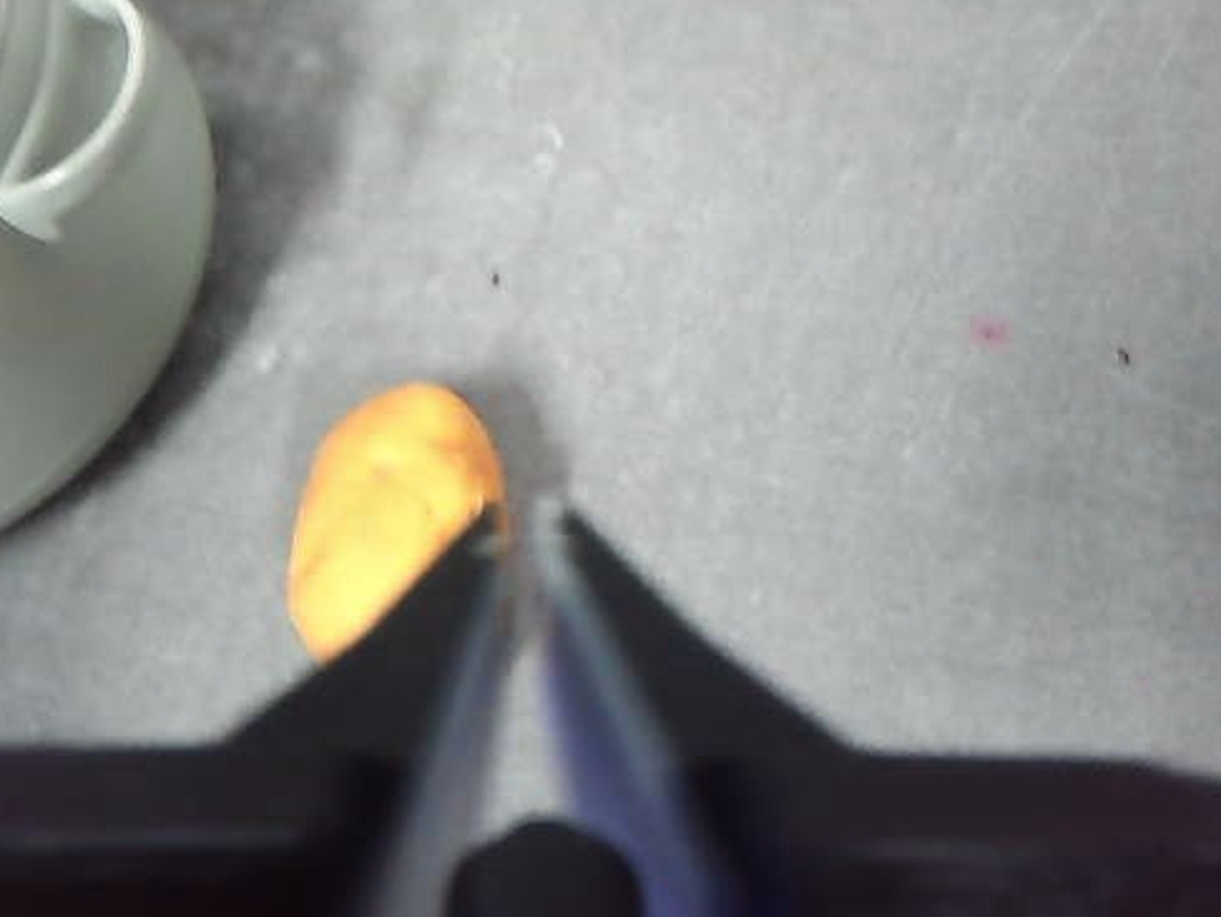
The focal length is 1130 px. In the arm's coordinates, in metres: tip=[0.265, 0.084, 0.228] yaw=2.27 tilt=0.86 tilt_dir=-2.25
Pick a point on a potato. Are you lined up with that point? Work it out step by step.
Potato: at (385, 501)
Going straight down, the gripper lands at: (684, 737)
Offset right in the image ≈ -0.074 m
Offset up in the image ≈ 0.055 m
Image right, in the arm's axes = (cos(yaw), sin(yaw)) = (cos(2.27), sin(2.27)) = (-0.644, 0.765)
Image up, in the arm's axes = (-sin(yaw), cos(yaw)) = (-0.765, -0.644)
Move = offset right * image right + offset up * image up = -0.074 * (-0.644, 0.765) + 0.055 * (-0.765, -0.644) = (0.006, -0.092) m
Goal = tip + move = (0.265, 0.084) + (0.006, -0.092) = (0.271, -0.008) m
Distance to move = sqrt(0.006^2 + (-0.092)^2) = 0.092 m
Lined up (within 0.02 m)? 0.092 >= 0.02, so no
